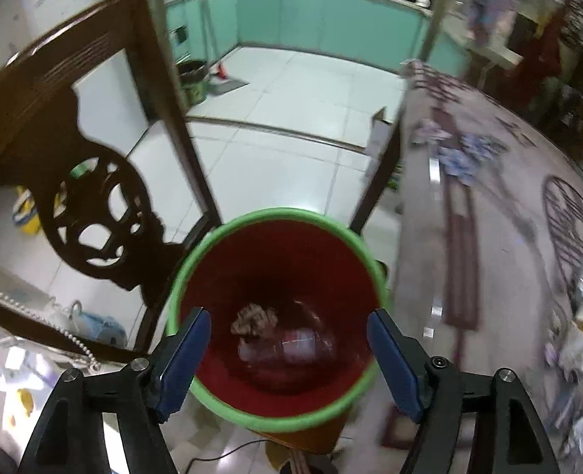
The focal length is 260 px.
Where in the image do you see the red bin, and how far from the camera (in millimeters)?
[278, 322], 423 millimeters

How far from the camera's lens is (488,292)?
0.197 meters

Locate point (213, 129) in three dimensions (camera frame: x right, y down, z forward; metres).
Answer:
(-0.450, -0.626, 1.386)

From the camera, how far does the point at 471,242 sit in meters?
0.223

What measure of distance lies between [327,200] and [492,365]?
1.049 metres

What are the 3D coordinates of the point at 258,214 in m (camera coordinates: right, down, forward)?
(-0.039, -0.027, 0.307)

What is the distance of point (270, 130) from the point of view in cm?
140.1

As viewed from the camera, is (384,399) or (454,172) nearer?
(384,399)

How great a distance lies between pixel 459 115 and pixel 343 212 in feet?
2.629

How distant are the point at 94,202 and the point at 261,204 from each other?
89.6 centimetres

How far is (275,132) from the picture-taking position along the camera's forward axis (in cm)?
139.0

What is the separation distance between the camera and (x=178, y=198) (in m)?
1.134

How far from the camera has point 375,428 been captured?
15.2 centimetres

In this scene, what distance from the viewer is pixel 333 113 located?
153.1cm

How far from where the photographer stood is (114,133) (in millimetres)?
1111

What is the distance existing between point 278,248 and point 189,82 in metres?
1.546

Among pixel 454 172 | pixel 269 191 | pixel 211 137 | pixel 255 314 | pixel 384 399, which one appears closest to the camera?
pixel 384 399

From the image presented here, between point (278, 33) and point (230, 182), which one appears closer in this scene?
point (230, 182)
